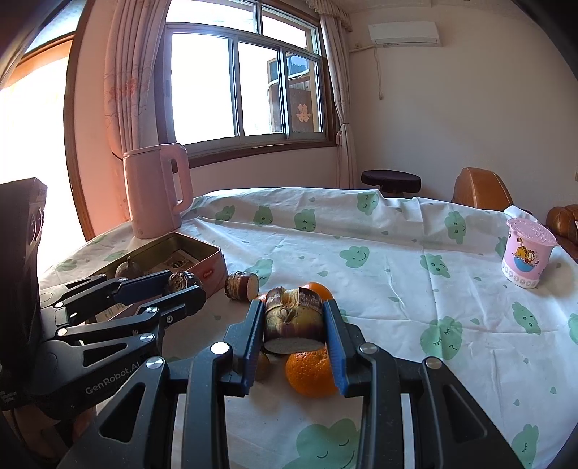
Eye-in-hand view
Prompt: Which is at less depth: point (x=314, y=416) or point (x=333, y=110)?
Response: point (x=314, y=416)

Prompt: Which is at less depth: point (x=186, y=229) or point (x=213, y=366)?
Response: point (x=213, y=366)

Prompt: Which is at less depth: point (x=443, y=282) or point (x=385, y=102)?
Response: point (x=443, y=282)

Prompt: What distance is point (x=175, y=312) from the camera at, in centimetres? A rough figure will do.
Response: 12 centimetres

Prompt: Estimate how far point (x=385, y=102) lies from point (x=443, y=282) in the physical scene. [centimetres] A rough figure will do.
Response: 247 centimetres

